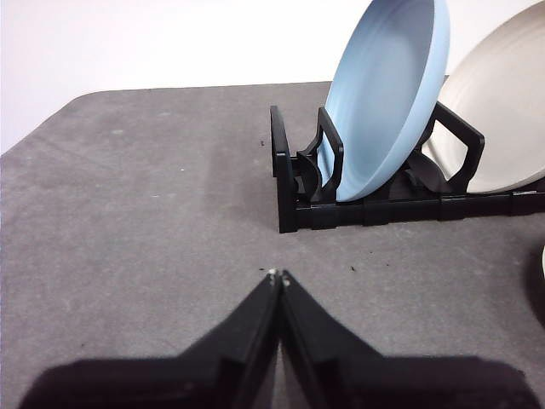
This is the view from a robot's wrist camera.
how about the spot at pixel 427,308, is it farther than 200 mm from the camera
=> Yes
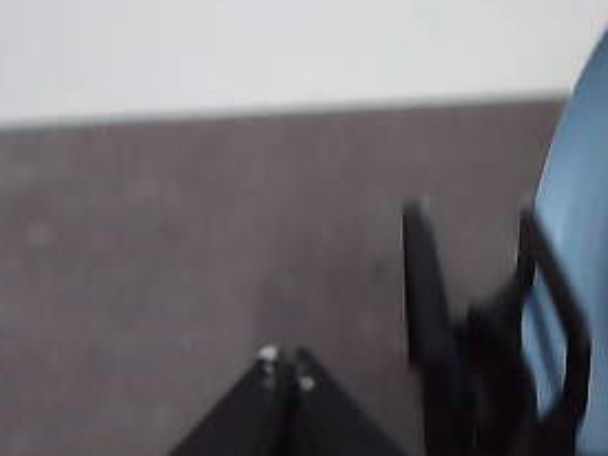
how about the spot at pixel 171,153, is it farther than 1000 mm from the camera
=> No
